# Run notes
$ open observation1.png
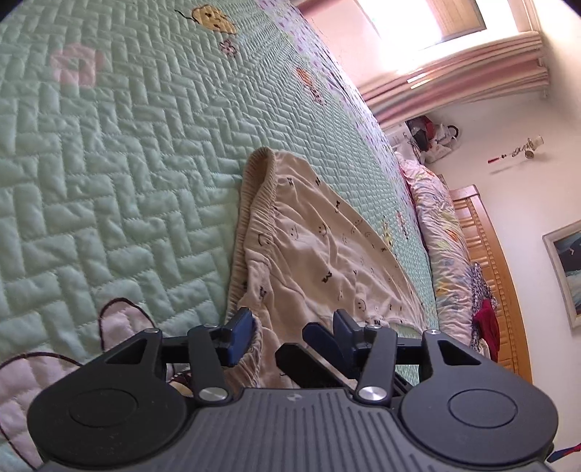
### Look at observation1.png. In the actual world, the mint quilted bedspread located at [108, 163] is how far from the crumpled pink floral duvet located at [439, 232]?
59.5 inches.

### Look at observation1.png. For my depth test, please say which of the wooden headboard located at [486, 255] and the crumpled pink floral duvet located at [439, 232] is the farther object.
The wooden headboard.

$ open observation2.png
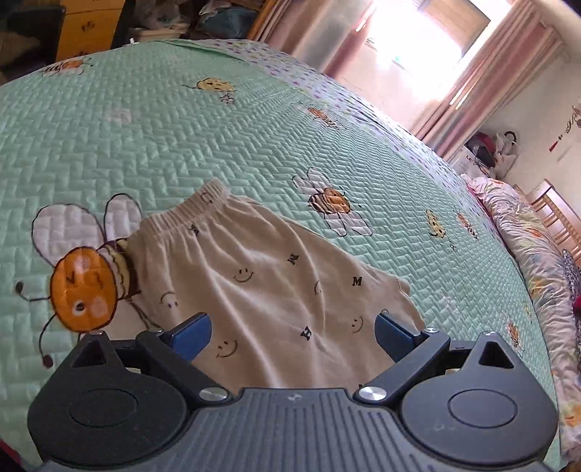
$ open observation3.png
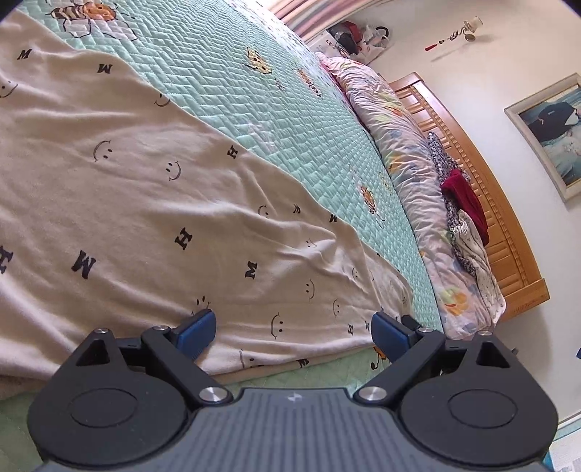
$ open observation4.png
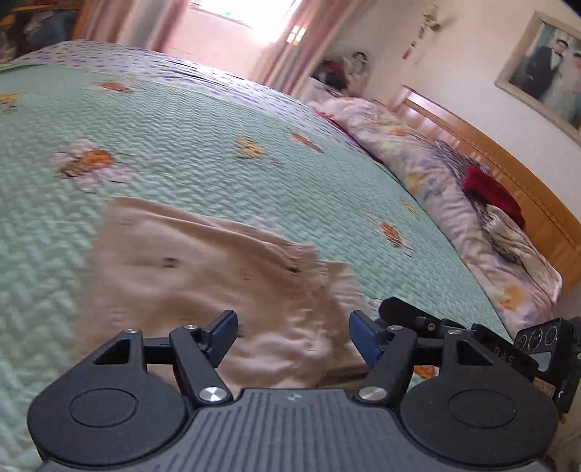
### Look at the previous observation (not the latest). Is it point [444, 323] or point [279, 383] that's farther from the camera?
Point [444, 323].

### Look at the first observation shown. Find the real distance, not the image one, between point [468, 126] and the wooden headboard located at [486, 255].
60.5 inches.

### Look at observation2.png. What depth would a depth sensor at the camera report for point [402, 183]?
25.1 inches.

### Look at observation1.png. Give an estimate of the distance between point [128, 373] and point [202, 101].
9.6 inches.

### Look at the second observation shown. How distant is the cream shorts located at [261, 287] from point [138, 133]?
10.2 inches.

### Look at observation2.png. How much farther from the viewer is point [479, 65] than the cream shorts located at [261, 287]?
52.9 inches.

